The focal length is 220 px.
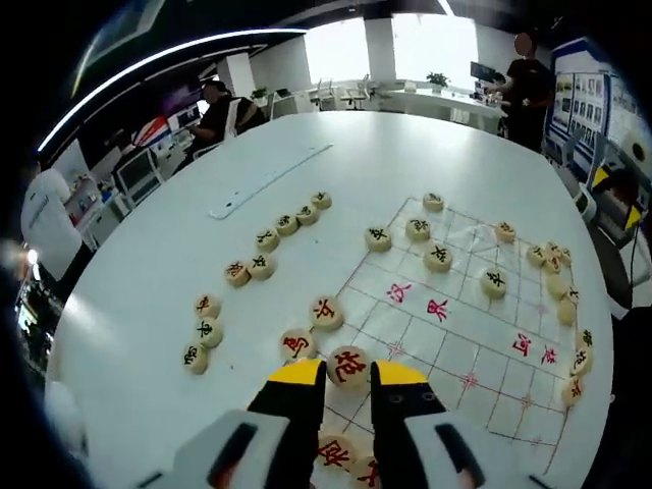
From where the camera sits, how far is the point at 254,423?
2.03 inches

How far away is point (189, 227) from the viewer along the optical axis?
297mm

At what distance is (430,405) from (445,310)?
0.361 feet

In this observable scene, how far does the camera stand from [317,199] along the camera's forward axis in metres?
0.265

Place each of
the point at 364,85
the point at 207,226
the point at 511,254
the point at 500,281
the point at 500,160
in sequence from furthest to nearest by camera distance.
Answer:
the point at 364,85
the point at 500,160
the point at 207,226
the point at 511,254
the point at 500,281

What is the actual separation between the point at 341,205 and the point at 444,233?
133 mm

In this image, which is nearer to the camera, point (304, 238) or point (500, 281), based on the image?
point (500, 281)

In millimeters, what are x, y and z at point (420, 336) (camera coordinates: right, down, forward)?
(60, 56, 149)

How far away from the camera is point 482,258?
189mm

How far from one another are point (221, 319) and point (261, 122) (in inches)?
90.11

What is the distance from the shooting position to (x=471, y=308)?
15.6 centimetres

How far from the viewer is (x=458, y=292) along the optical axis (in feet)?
0.550

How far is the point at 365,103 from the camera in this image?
10.853 feet

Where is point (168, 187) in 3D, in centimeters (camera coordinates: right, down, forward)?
(-56.3, -24.3, 49.6)

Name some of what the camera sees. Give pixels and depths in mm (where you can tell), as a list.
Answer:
- board (479, 335): 140 mm
- table (153, 285)

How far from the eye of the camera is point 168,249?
0.881 feet

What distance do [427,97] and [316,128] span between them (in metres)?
1.674

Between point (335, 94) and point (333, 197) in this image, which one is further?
point (335, 94)
